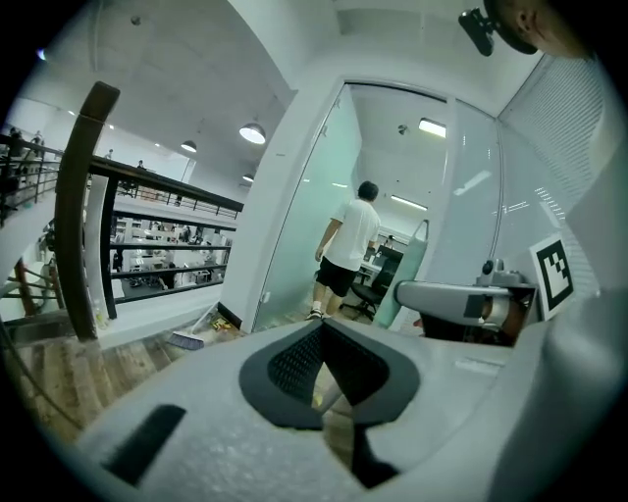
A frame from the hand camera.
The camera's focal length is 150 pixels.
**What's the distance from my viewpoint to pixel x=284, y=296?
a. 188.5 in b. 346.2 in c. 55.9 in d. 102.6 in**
c.

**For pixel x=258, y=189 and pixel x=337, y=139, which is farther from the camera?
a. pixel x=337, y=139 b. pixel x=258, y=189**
a.

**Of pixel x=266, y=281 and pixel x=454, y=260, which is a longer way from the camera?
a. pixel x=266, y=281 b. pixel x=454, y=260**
a.

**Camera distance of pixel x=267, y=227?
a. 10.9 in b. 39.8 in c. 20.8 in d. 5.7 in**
b.

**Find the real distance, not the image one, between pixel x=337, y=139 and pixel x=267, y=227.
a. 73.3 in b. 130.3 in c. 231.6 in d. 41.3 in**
d.

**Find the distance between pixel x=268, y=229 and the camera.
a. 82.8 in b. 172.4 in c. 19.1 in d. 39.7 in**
d.

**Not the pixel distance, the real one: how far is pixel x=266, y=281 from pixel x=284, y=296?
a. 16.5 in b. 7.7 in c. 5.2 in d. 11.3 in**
a.

